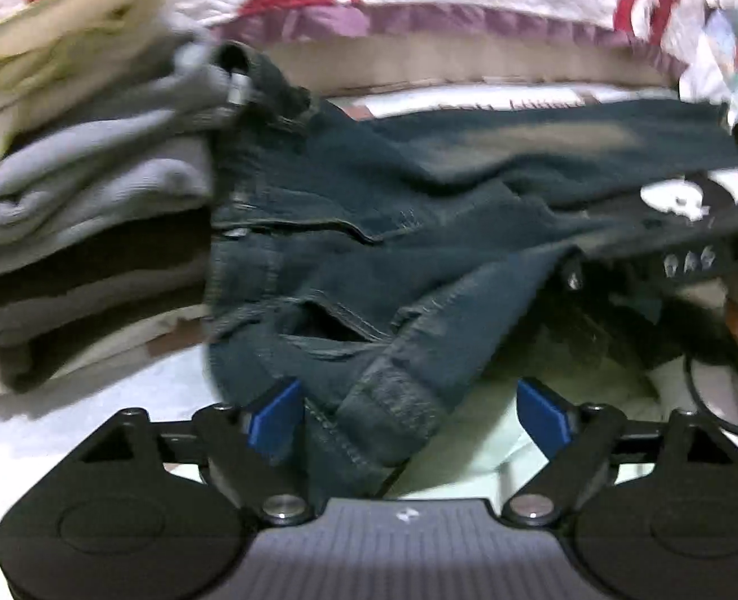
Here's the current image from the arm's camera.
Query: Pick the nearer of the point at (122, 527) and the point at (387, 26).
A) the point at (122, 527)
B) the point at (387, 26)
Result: A
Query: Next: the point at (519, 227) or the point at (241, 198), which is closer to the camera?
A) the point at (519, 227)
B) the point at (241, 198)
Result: B
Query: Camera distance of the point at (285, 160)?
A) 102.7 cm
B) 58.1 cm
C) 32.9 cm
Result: C
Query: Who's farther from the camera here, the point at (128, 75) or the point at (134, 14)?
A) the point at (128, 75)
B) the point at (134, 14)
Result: A
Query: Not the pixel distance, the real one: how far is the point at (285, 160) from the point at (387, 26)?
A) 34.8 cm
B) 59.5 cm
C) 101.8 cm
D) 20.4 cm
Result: A
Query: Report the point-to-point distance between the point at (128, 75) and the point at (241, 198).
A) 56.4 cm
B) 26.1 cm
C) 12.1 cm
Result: C
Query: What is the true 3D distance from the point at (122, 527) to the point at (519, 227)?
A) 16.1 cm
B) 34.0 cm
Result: B
